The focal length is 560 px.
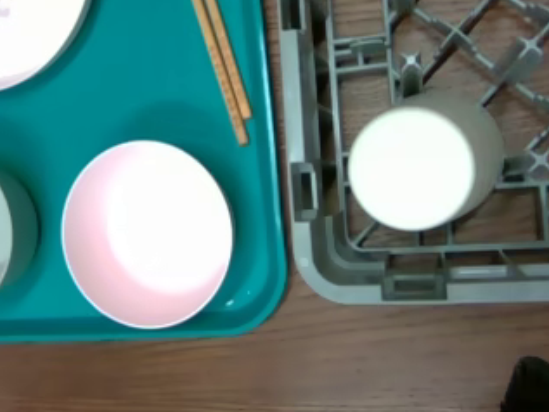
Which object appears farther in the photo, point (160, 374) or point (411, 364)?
point (160, 374)

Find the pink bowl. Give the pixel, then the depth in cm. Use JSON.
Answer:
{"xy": [148, 229], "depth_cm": 39.2}

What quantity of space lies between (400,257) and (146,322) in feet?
0.548

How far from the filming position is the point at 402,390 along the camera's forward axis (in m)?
0.371

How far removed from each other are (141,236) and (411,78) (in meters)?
0.210

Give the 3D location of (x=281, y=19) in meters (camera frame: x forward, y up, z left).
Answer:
(0.274, 0.092, -0.003)

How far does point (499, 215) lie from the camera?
0.350 meters

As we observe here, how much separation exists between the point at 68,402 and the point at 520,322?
32.9 cm

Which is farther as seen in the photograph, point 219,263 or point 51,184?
point 51,184

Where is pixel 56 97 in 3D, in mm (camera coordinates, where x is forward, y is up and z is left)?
(421, 84, 169)

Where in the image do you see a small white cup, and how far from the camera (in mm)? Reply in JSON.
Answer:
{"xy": [425, 163], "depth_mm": 250}

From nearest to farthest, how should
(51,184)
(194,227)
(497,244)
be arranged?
(497,244), (194,227), (51,184)

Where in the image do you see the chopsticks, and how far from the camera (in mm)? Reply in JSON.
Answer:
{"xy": [200, 0], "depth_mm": 384}

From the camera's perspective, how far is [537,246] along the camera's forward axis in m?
0.330

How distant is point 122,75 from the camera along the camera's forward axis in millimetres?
406

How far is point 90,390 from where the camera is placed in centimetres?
42.7

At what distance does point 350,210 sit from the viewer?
0.367 m

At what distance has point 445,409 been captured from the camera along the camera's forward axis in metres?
0.366

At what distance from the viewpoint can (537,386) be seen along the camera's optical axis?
9.0 cm

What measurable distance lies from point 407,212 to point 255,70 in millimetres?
170
